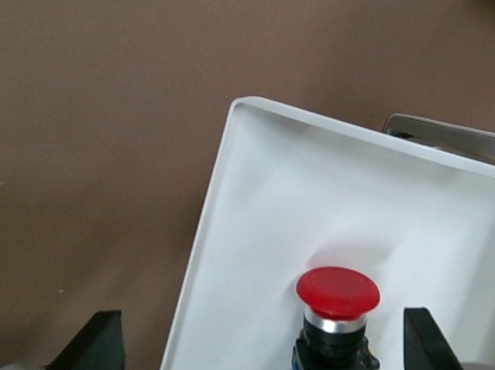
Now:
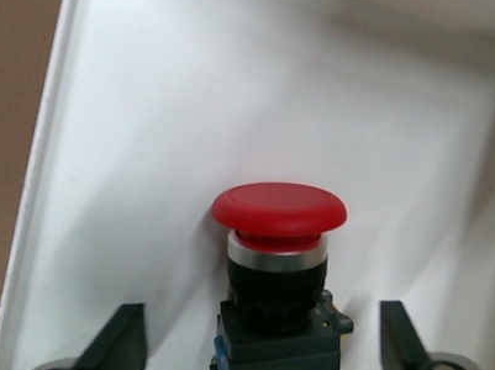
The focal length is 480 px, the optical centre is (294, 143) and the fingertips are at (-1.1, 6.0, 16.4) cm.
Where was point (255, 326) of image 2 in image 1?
[318, 360]
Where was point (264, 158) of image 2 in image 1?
[330, 249]
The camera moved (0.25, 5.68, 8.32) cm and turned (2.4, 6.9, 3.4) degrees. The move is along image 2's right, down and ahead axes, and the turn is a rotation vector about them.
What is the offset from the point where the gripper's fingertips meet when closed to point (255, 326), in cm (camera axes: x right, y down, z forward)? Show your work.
In image 1: (318, 360)
Lens distortion: small
Corrected for the turn = (318, 360) rotated by (-2.4, -6.9, -3.4) degrees = (274, 384)
Parallax in y = 384 - 326 = 58 px
Pixels from centre = 384 - 143 = 241 px
Depth = (focal length * move down - pixels from centre * move ahead) / parallax = (480 * 5.68 - 241 * 8.32) / 58 = (2726.4 - 2005.12) / 58 = 721.28 / 58 = 12.4 cm
Right of the camera = (x - centre x) * depth / focal length = (255 - 294) * 12.4 / 480 = -1.0 cm
Down from the camera = (y - centre y) * depth / focal length = (326 - 143) * 12.4 / 480 = 4.7 cm
Offset = (right, down, depth) - fingertips = (-1.0, 4.7, 12.4) - (-1.1, 6.0, 16.4) = (0.1, -1.3, -4.0) cm
Between the fingers? maybe
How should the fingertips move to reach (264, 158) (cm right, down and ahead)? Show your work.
In image 1: (330, 249)
Lens distortion: small
Corrected for the turn = (330, 249) rotated by (-2.4, -6.9, -3.4) degrees = (279, 269)
Parallax in y = 269 - 158 = 111 px
Pixels from centre = 269 - 143 = 126 px
Depth = (focal length * move down - pixels from centre * move ahead) / parallax = (480 * 5.68 - 126 * 8.32) / 111 = (2726.4 - 1048.32) / 111 = 1678.08 / 111 = 15.1 cm
Right of the camera = (x - centre x) * depth / focal length = (264 - 294) * 15.1 / 480 = -0.9 cm
Down from the camera = (y - centre y) * depth / focal length = (158 - 143) * 15.1 / 480 = 0.5 cm
Offset = (right, down, depth) - fingertips = (-0.9, 0.5, 15.1) - (-1.1, 6.0, 16.4) = (0.2, -5.5, -1.3) cm
Between the fingers? no
